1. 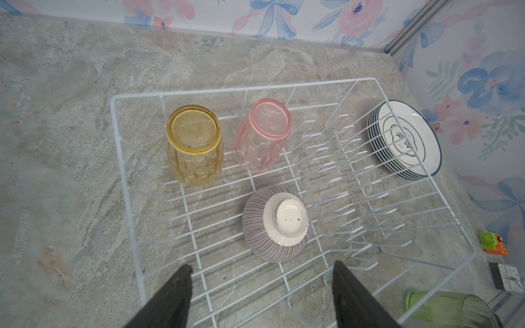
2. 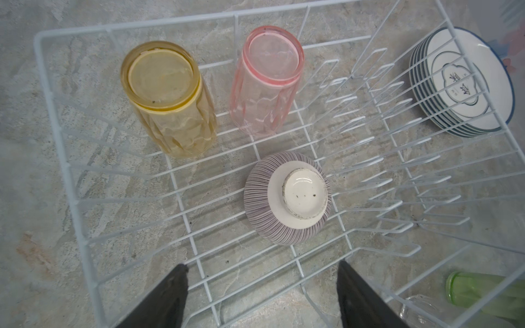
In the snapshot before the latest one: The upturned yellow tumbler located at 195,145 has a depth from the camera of 21.2 cm.
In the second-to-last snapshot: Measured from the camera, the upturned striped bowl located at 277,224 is 24.1 cm away.
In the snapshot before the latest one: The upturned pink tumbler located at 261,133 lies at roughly 24.7 cm from the camera.
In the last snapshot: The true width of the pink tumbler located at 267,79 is 6.7 cm.
